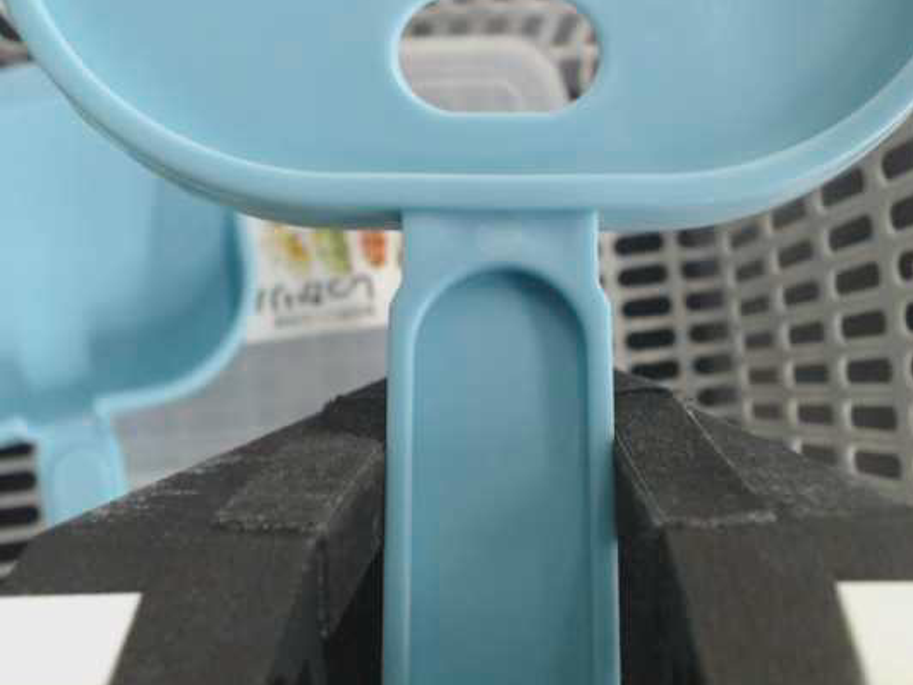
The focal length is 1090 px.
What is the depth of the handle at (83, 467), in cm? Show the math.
Actual span ~ 2.6 cm
Edge pixels: (41, 476), (121, 460)
Apparent span = sqrt((121 - 41)**2 + (476 - 460)**2) = 82 px
Depth = focal length * actual span / apparent span = 1090 * 2.6 / 82 = 34.6 cm
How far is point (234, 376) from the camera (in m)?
0.393
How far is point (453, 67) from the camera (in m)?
0.402
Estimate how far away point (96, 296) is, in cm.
38.7
